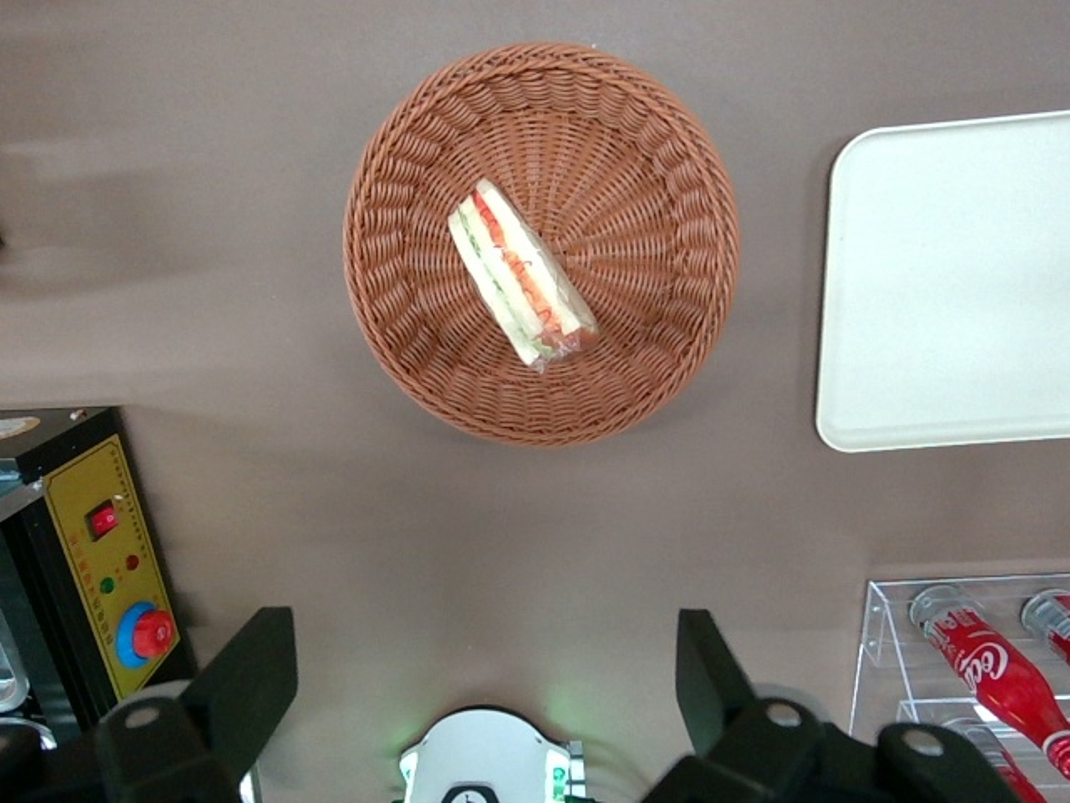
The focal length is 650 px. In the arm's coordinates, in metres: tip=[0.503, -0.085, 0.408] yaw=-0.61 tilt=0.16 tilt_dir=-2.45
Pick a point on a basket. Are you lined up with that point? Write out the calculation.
Basket: at (661, 342)
Going straight down, the gripper lands at: (537, 354)
Gap right in the image ≈ 0.095 m
Gap up in the image ≈ -0.014 m
Image right, in the arm's axes = (cos(yaw), sin(yaw)) = (cos(-0.61), sin(-0.61)) = (0.820, -0.573)
Image up, in the arm's axes = (-sin(yaw), cos(yaw)) = (0.573, 0.820)
Move = gap right * image right + gap up * image up = 0.095 * (0.820, -0.573) + (-0.014) * (0.573, 0.820) = (0.070, -0.066) m
New position = tip + move = (0.503, -0.085) + (0.070, -0.066) = (0.573, -0.151) m
Length of the move = sqrt(0.070^2 + (-0.066)^2) = 0.096 m
Lined up (within 0.02 m)? 0.096 >= 0.02, so no
